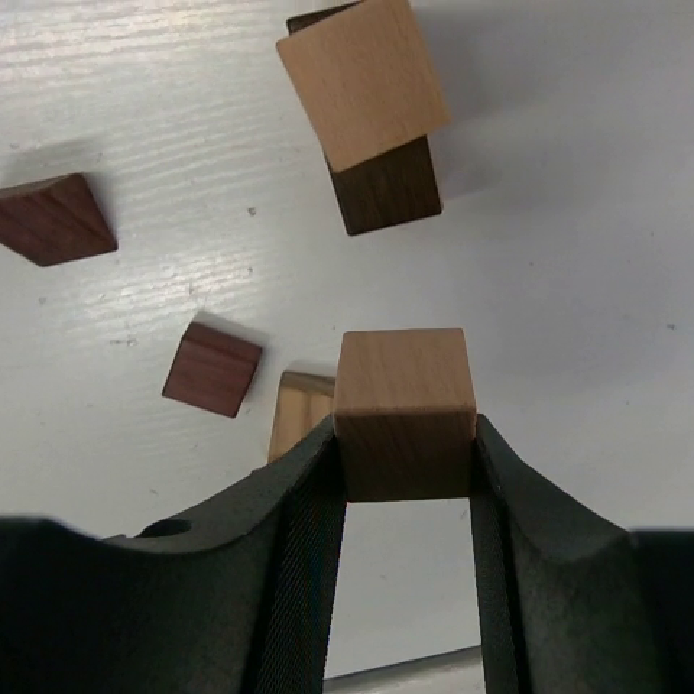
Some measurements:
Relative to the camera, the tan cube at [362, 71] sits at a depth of 121 mm.
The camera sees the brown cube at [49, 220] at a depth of 181 mm.
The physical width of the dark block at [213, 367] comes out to 29 mm.
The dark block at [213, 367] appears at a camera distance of 219 mm.
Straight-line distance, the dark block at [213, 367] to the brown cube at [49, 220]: 73 mm.
